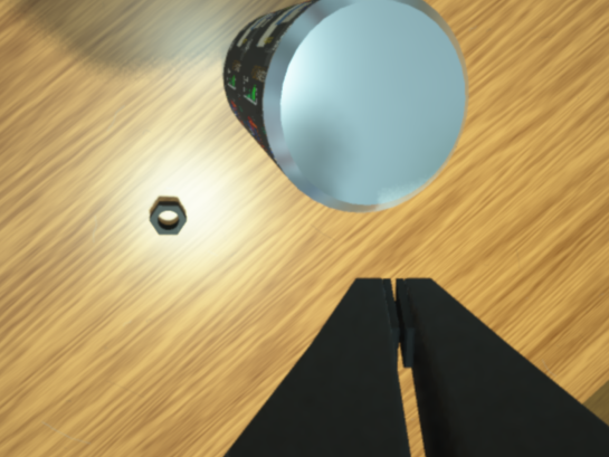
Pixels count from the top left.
Prompt: Find out if the can at pixel [352, 94] is farther than 30 cm from the camera
Reply YES or NO.
Response: NO

Prompt: At what distance from the camera does the nut at pixel [164, 227] appear? Report lengths in cm.
Response: approximately 24.6 cm

Prompt: Give the depth of the spot at pixel [332, 300] relative to the camera. Report lengths in cm.
Response: approximately 29.6 cm

Prompt: Could you estimate how far the spot at pixel [230, 17] is from the camera? Report lengths in cm.
Response: approximately 22.2 cm

Prompt: Guess how far the spot at pixel [469, 287] is from the lens. Report lengths in cm.
Response: approximately 32.4 cm

